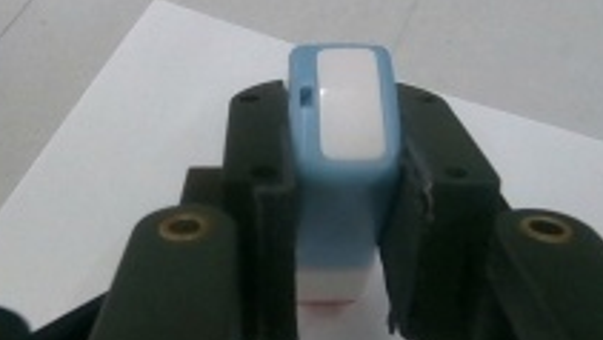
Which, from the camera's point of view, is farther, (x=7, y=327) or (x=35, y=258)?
(x=35, y=258)

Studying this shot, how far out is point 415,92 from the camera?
0.110 meters

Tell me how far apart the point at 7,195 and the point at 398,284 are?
0.284 feet

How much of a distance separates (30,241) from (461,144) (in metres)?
0.088

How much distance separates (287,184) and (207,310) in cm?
2.5

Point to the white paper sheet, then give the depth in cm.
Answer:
[598, 210], 13.3 cm

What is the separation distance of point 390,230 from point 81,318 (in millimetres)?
49

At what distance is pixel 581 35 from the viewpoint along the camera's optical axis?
15.8cm

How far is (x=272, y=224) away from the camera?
0.082m

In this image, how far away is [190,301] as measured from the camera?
6.5cm

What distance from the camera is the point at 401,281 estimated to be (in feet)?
0.306

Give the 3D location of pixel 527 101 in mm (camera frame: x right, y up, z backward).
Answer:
(53, 16, -147)

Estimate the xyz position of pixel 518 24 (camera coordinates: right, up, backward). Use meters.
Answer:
(0.055, 0.037, -0.160)

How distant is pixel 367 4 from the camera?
0.162 m

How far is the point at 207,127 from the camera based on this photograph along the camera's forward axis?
0.463 ft

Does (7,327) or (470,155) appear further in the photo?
(470,155)

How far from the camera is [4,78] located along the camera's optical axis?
147mm

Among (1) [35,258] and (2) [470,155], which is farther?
(1) [35,258]
